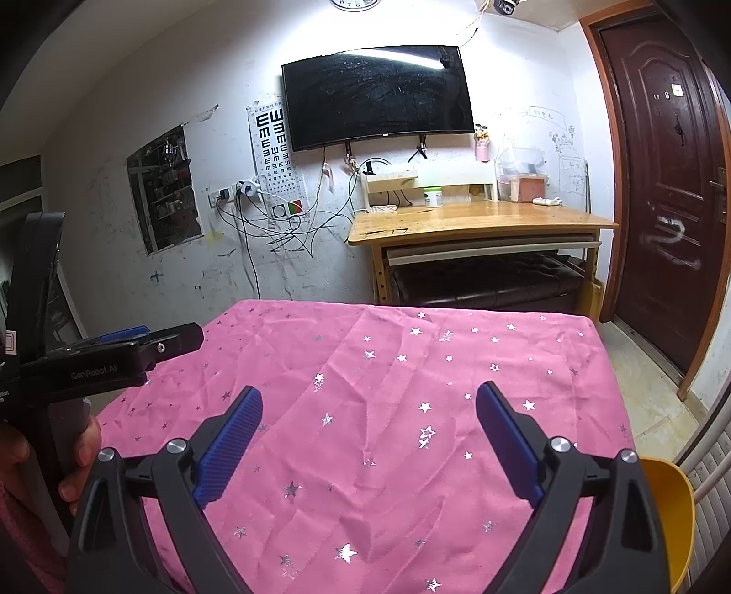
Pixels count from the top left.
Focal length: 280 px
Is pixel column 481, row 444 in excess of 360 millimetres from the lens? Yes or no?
no
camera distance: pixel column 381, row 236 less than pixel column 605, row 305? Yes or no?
yes
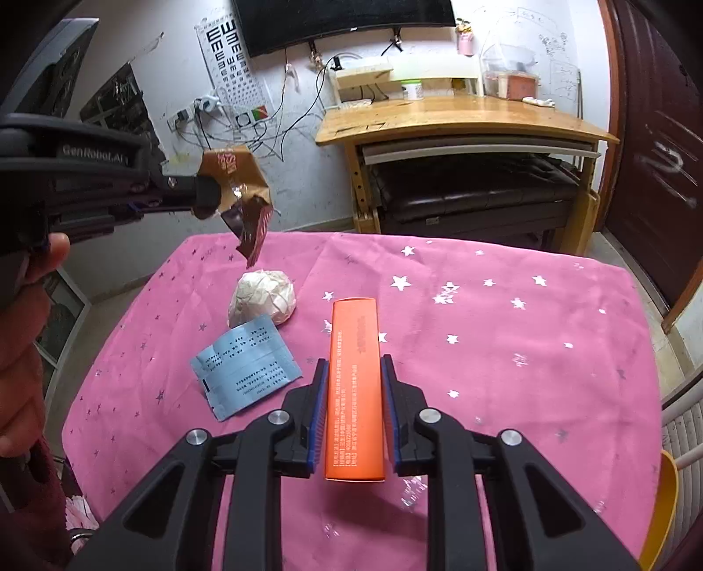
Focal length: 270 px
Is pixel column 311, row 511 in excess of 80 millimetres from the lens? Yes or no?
yes
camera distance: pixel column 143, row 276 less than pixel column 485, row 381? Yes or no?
no
